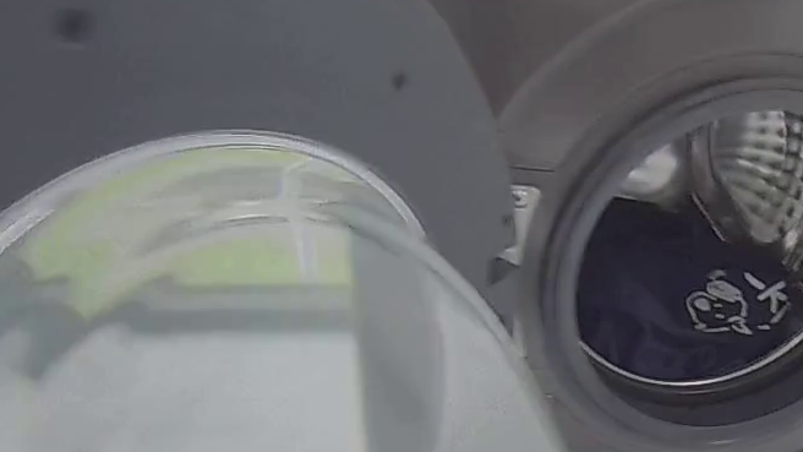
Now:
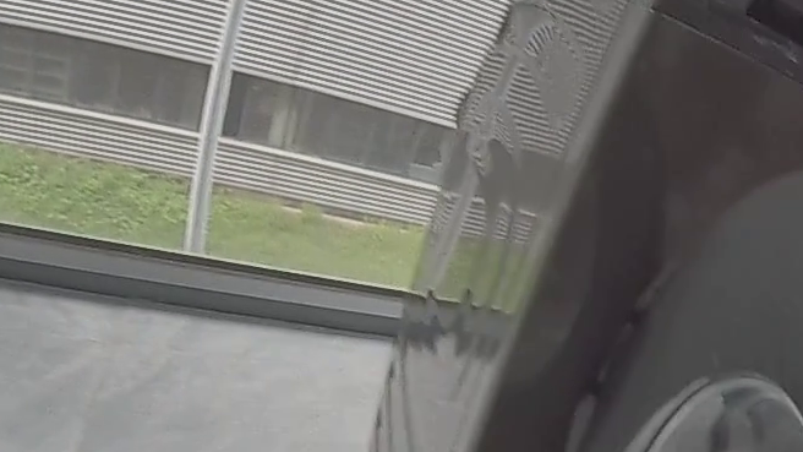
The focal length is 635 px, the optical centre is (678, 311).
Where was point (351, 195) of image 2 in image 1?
hidden
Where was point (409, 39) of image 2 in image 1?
hidden
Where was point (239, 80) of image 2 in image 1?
hidden
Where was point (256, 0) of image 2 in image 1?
hidden
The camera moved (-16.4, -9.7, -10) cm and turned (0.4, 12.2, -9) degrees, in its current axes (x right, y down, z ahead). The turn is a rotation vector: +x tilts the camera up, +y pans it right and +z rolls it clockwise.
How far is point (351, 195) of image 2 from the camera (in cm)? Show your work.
Same point in image 1: hidden, so can't triangulate
Depth ≈ 104.4 cm
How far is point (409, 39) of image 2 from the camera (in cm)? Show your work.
Same point in image 1: hidden, so can't triangulate
Depth ≈ 94.2 cm
